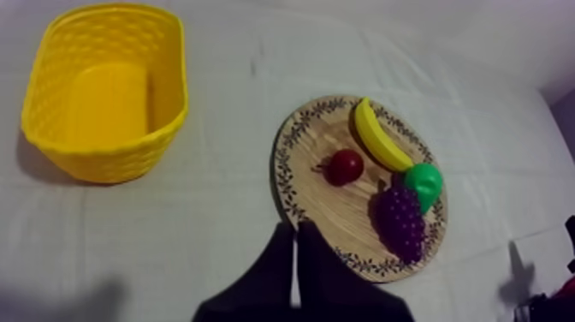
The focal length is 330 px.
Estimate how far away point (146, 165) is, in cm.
36.6
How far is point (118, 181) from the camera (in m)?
0.368
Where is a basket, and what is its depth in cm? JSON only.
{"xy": [104, 110], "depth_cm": 41.5}
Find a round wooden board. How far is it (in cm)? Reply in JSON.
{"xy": [316, 134], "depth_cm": 52.2}
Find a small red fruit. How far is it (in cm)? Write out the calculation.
Position in the image: (344, 170)
Opposite edges: (325, 173), (362, 160)
Size in the image = sqrt((362 - 325)**2 + (173 - 160)**2) = 39 px
Physical size ~ 5.9 cm
Distance = focal length * physical size / size in the image = 330 * 5.9 / 39 = 49.9 cm
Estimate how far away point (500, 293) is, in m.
0.515
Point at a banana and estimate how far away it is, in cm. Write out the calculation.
Position in the image: (388, 153)
Opposite edges: (356, 107), (401, 172)
Size in the image = sqrt((401 - 356)**2 + (172 - 107)**2) = 79 px
Physical size ~ 13.3 cm
Distance = focal length * physical size / size in the image = 330 * 13.3 / 79 = 55.6 cm
